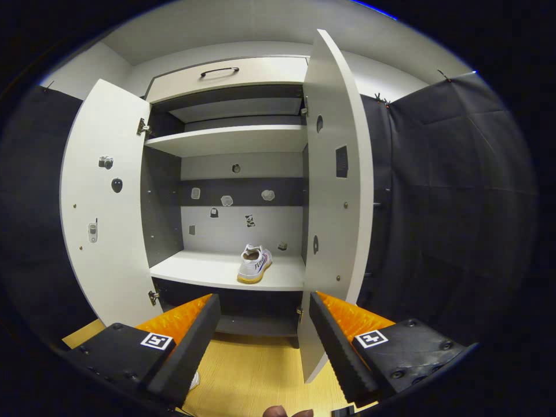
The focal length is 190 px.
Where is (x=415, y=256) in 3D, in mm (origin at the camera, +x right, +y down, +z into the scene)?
(750, 281, 771)

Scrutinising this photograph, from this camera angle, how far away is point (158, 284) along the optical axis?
467 millimetres

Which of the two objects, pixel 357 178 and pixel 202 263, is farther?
pixel 202 263

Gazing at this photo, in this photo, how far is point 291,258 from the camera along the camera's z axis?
0.658 metres

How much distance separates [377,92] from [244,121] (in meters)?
1.111

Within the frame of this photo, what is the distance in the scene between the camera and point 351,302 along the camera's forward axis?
0.173m

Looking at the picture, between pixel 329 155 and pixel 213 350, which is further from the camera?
pixel 213 350

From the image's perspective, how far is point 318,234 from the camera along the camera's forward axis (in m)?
0.326

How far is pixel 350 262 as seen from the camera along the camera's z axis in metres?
0.179

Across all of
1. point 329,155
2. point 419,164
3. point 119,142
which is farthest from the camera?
point 419,164

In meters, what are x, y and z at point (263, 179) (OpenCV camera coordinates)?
(-0.053, -0.125, 0.704)

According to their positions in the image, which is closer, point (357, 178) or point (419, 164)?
point (357, 178)

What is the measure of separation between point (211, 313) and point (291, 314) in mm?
544

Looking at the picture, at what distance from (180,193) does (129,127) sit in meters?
0.408

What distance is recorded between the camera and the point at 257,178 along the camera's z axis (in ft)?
2.309

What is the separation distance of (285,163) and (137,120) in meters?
0.546

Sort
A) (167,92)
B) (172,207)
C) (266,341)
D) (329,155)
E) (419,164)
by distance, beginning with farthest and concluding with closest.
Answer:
(419,164) → (172,207) → (266,341) → (167,92) → (329,155)

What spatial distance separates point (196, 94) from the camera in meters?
0.402

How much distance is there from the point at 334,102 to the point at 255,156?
0.526m

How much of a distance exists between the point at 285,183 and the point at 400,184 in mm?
738

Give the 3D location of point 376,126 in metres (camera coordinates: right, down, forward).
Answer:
(0.643, -0.597, 0.971)

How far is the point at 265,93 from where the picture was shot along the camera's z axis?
1.480 ft

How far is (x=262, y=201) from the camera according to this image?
2.327ft
